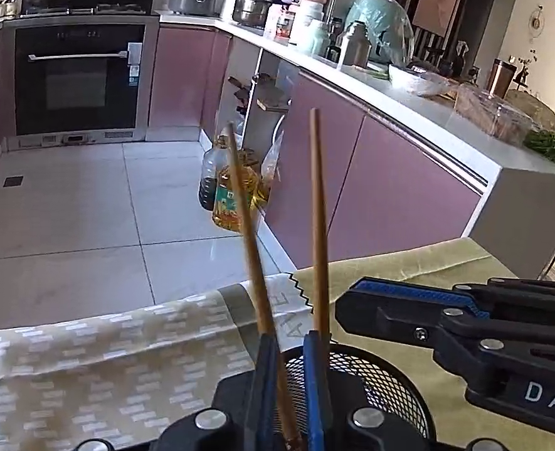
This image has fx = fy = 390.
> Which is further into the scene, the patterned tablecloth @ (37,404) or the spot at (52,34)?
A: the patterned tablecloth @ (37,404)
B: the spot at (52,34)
B
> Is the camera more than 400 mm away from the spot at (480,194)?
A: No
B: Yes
B
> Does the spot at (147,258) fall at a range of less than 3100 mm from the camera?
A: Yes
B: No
A
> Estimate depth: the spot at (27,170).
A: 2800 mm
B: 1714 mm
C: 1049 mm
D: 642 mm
B
